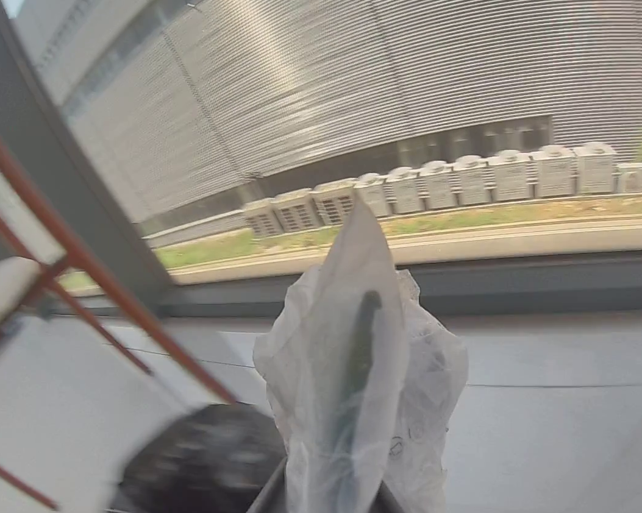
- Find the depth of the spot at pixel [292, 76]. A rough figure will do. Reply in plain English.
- The depth of the spot at pixel [292, 76] is 48 cm.
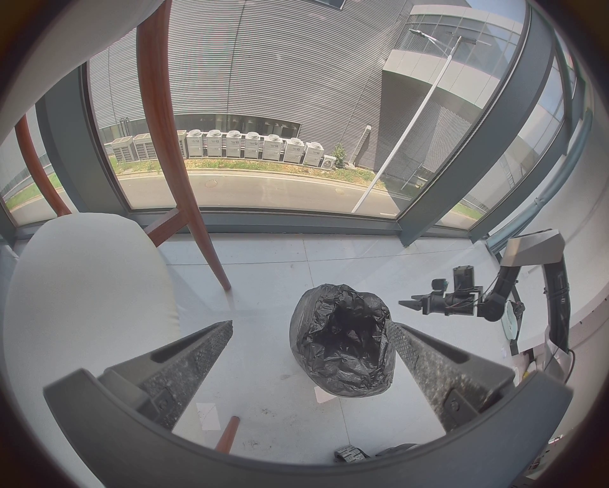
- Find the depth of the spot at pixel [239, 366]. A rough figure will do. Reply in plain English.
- The depth of the spot at pixel [239, 366] is 40 cm.
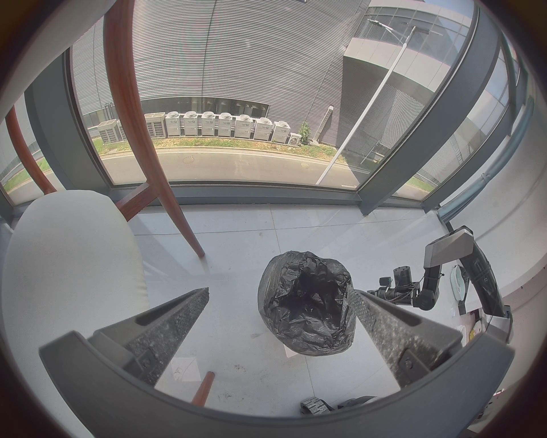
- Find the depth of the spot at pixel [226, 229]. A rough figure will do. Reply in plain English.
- The depth of the spot at pixel [226, 229] is 60 cm.
